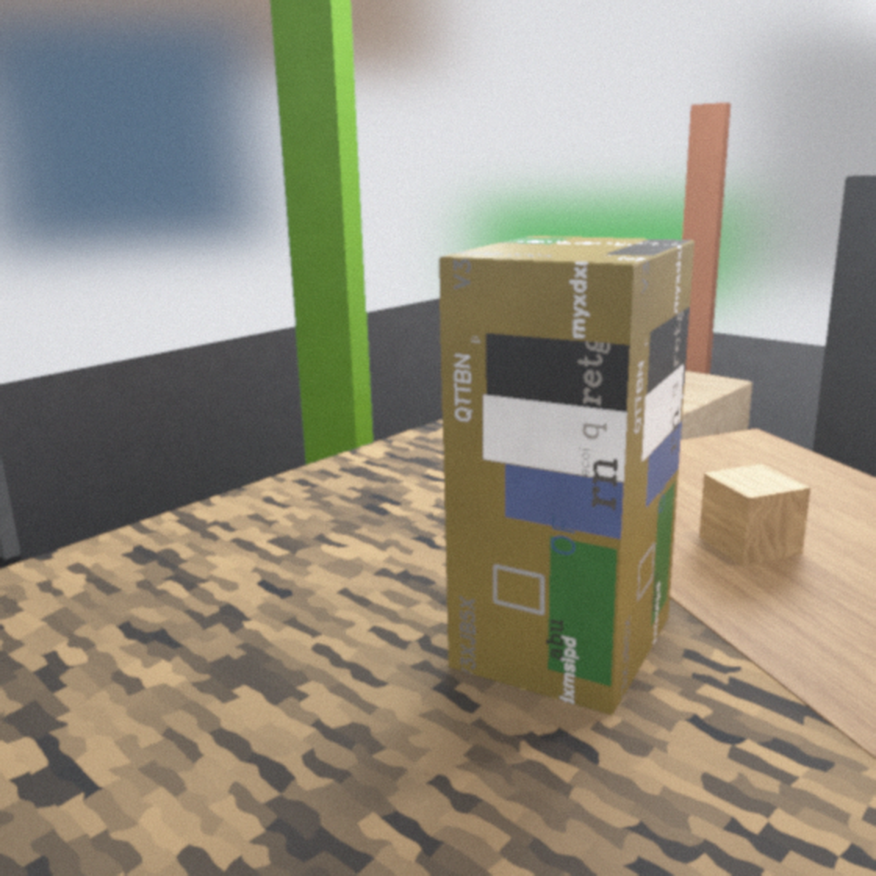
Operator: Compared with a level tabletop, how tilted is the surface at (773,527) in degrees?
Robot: 90
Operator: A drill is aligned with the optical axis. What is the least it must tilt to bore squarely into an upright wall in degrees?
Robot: 18
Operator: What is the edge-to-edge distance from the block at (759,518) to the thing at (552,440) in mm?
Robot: 84
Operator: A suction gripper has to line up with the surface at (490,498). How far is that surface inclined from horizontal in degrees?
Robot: 90
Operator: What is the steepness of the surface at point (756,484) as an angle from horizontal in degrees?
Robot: 0
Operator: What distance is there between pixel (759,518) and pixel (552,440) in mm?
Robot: 216
